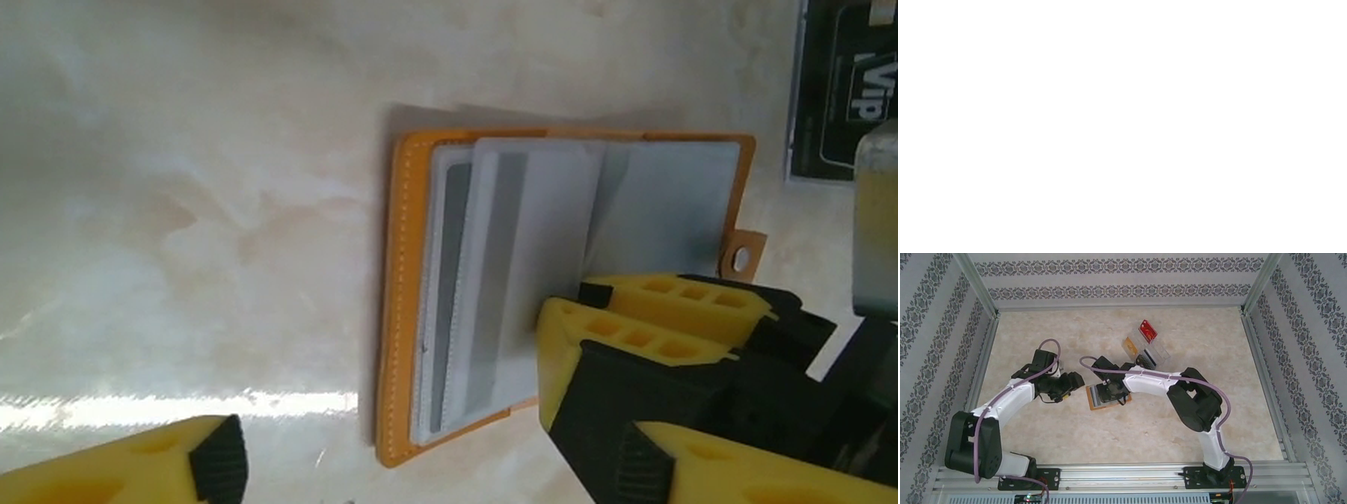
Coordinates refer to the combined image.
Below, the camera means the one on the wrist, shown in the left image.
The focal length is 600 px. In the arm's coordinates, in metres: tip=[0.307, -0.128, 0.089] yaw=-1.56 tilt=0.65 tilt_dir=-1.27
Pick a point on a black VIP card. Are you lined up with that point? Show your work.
Black VIP card: at (861, 75)
Where the gripper would land, going straight down: (258, 299)
Offset right in the picture ≈ 0.267 m
Offset up in the picture ≈ 0.054 m
Picture right, in the arm's axes = (cos(yaw), sin(yaw)) = (cos(-1.56), sin(-1.56)) = (0.011, -1.000)
Picture up, in the arm's axes = (-sin(yaw), cos(yaw)) = (1.000, 0.011)
Move = offset right × picture right + offset up × picture up = 0.267 × (0.011, -1.000) + 0.054 × (1.000, 0.011) = (0.057, -0.266) m
New position = tip + move = (0.307, -0.128) + (0.057, -0.266) = (0.364, -0.394) m
Length of the move = √(0.057² + (-0.266)²) = 0.272 m
Lined up (within 0.02 m)? 0.272 ≥ 0.02, so no
